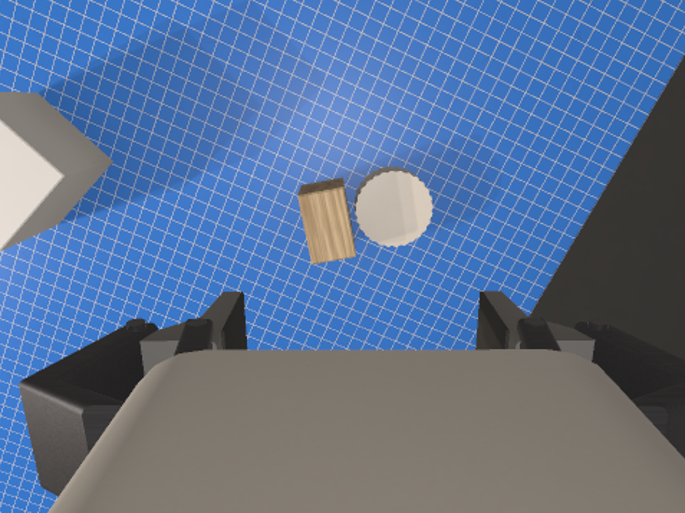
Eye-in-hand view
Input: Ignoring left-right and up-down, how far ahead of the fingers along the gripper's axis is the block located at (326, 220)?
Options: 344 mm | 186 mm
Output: 186 mm
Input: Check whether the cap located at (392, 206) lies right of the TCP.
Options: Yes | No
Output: Yes
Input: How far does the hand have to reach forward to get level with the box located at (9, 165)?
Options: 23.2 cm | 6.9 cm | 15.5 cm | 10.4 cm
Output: 15.5 cm
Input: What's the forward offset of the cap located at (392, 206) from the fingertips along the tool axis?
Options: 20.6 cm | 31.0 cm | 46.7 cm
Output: 20.6 cm
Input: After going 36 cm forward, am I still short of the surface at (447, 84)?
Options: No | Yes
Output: No
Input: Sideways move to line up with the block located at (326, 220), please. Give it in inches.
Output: Left 0.6 in
